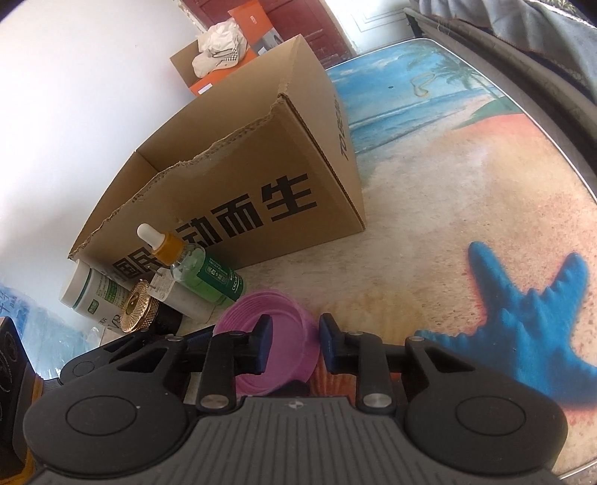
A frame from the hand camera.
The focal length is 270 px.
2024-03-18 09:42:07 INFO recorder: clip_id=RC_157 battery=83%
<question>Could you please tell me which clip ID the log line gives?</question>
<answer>RC_157</answer>
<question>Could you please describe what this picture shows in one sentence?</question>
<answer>A black gripper reaches over a beach-themed tabletop holding an open cardboard box, a few bottles and a round pink plastic item, with more boxes in the background.</answer>
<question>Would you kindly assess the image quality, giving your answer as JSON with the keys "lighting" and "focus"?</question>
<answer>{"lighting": "indoor, with a bright wall on the left and darker areas around the gripper", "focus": "somewhat soft, but the main objects are recognisable"}</answer>
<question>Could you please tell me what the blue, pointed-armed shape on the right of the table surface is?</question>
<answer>It is a blue starfish in the table's beach design.</answer>
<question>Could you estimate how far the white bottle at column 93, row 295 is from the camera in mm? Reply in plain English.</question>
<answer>I'd say 218 millimetres.</answer>
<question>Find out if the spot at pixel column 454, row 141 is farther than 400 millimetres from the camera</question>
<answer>nope</answer>
